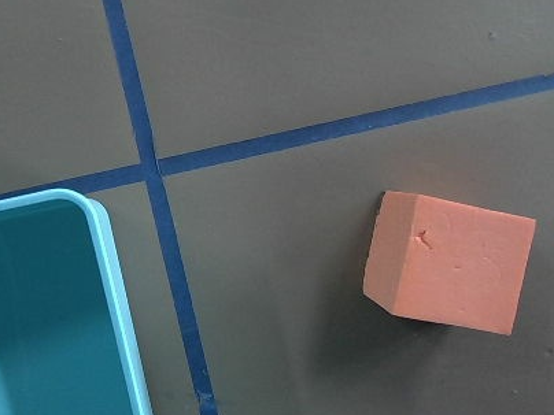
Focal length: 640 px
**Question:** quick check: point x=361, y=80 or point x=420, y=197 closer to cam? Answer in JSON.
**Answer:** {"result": "point x=420, y=197"}

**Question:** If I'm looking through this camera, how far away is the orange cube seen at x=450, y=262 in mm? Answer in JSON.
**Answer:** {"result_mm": 316}

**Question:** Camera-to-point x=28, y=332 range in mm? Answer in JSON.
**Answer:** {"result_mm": 343}

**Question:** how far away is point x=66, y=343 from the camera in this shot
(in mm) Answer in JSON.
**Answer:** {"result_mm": 346}

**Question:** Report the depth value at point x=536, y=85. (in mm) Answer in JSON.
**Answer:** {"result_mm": 378}

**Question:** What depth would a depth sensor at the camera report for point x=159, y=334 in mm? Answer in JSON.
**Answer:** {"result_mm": 357}

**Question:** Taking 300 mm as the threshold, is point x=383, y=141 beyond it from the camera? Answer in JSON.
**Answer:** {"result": true}

